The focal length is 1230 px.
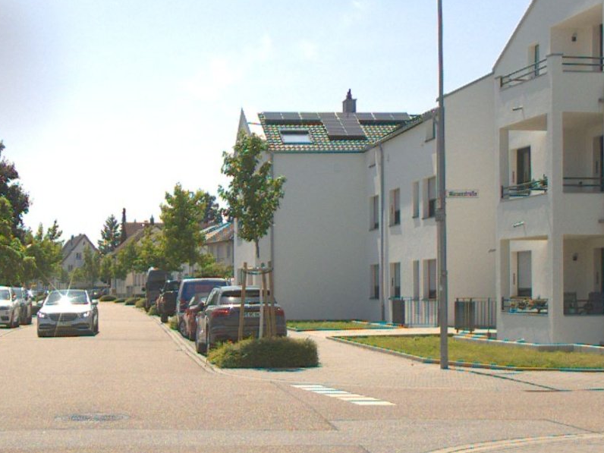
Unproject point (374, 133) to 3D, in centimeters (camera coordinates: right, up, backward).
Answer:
(333, 408, -5786)

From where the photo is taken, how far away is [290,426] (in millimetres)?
13112

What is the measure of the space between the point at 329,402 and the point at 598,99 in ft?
58.1

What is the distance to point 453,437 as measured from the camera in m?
12.4

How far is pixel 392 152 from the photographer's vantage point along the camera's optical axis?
50.6 m

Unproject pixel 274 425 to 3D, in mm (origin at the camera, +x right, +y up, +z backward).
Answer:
(-301, -2064, -13282)

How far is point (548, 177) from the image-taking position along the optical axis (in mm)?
30822

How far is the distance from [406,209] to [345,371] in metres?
26.7

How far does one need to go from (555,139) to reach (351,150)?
25238 millimetres

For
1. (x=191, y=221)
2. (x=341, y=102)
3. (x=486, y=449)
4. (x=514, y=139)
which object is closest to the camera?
(x=486, y=449)

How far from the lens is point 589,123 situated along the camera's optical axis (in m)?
33.1

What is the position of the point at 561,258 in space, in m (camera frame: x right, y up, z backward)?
(6.31, -0.75, -30.58)

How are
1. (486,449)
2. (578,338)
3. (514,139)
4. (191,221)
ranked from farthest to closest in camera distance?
(191,221) → (514,139) → (578,338) → (486,449)

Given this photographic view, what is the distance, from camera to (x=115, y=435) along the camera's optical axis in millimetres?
11981

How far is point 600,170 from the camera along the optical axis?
3406 cm

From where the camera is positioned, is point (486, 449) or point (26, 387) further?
point (26, 387)

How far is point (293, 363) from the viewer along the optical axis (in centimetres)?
2409

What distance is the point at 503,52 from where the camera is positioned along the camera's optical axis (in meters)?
37.2

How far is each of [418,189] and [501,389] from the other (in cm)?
2931

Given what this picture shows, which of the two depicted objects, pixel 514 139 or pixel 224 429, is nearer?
pixel 224 429

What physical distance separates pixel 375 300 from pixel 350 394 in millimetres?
36765

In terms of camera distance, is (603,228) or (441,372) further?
(603,228)

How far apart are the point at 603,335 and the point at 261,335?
994 cm
